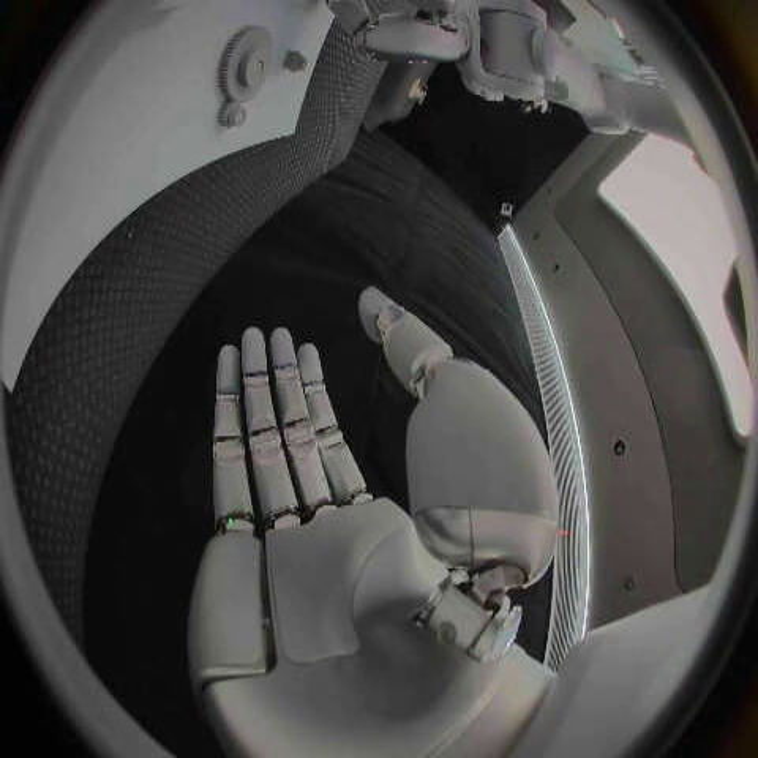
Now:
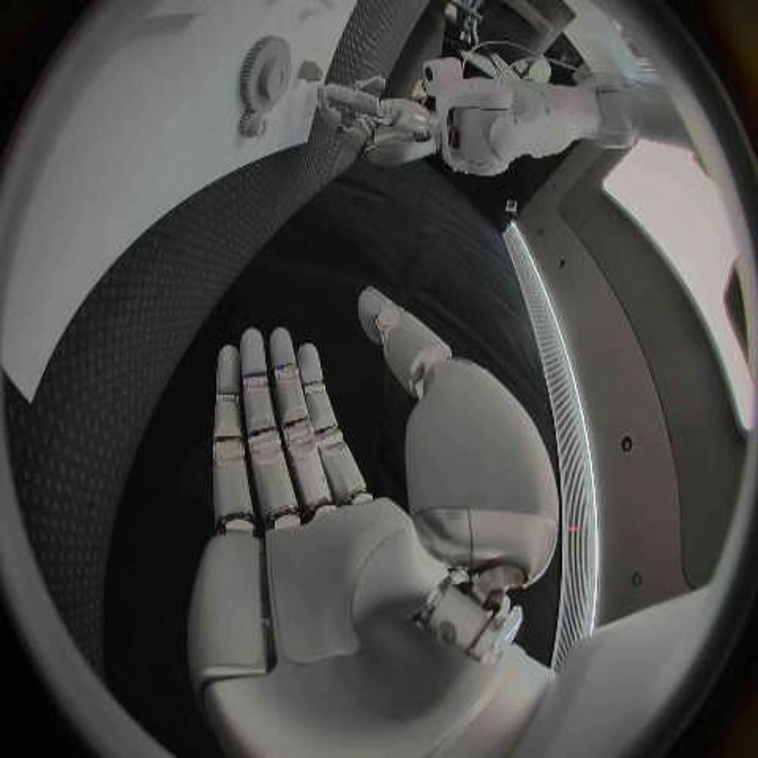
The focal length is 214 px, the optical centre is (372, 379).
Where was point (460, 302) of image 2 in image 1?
[453, 303]
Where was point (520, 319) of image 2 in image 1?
[514, 322]
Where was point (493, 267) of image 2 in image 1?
[487, 270]
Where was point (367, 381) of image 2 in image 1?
[355, 381]
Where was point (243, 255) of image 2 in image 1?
[226, 248]
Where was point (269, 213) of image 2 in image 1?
[253, 207]
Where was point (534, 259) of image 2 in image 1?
[529, 263]
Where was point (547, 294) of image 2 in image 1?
[541, 298]
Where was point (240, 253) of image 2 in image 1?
[222, 246]
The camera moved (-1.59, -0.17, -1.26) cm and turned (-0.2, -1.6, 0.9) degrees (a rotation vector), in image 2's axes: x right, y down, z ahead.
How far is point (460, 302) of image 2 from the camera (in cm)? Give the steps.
Same point in image 1: (453, 303)
Lens distortion: too large to triangulate
Depth by eye ~ 109.0 cm
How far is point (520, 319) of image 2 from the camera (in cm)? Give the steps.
Same point in image 1: (514, 322)
Lens distortion: too large to triangulate
Depth by eye ~ 148.7 cm
